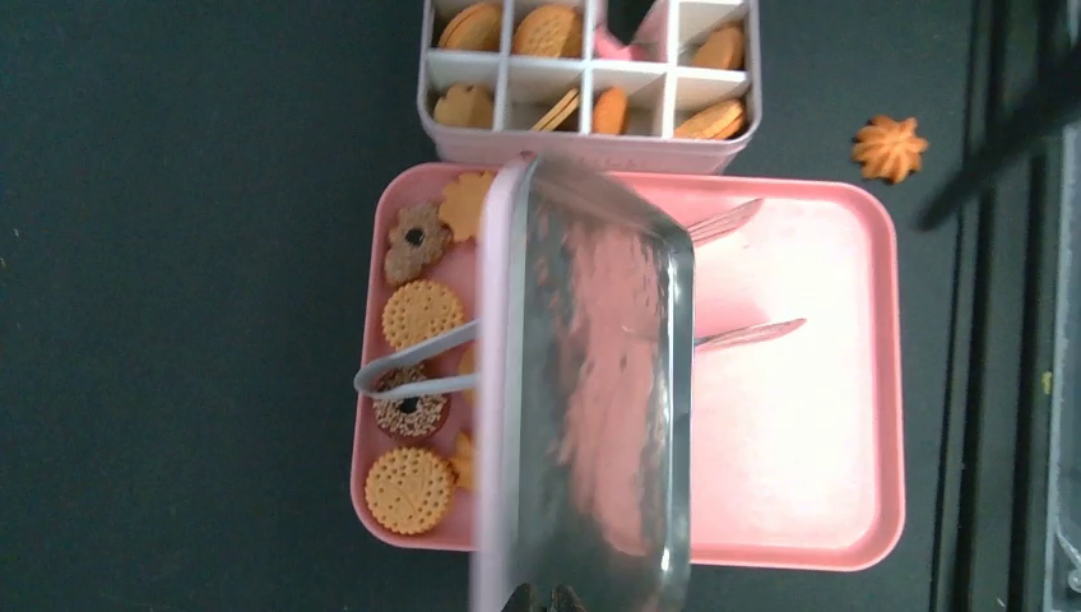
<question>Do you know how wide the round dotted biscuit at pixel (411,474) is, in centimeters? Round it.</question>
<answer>Somewhere near 5 centimeters.</answer>
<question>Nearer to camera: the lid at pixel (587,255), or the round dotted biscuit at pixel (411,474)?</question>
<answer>The lid is closer to the camera.</answer>
